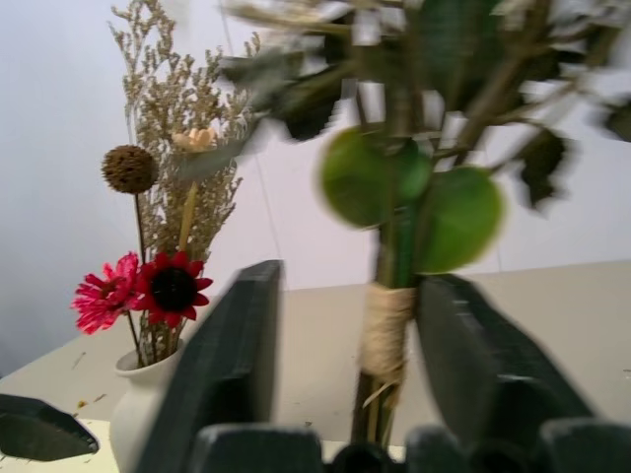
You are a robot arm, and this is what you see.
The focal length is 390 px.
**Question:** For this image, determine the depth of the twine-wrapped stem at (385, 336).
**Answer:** 98 mm or so.

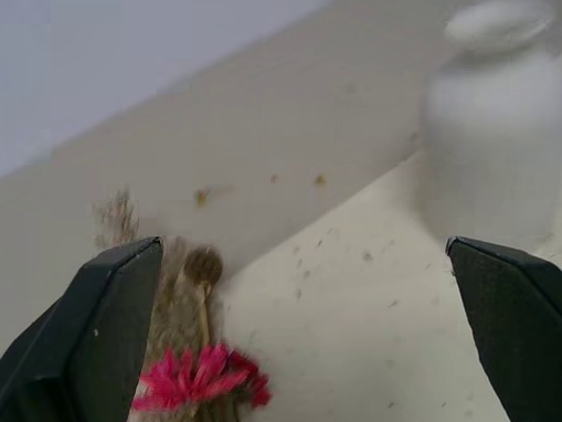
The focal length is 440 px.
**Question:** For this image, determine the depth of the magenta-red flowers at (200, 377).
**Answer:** 228 mm or so.

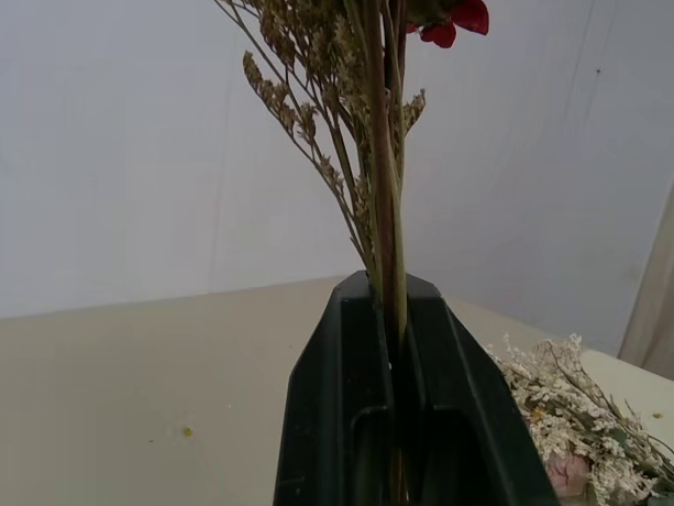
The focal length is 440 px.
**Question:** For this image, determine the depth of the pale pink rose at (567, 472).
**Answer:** 295 mm or so.

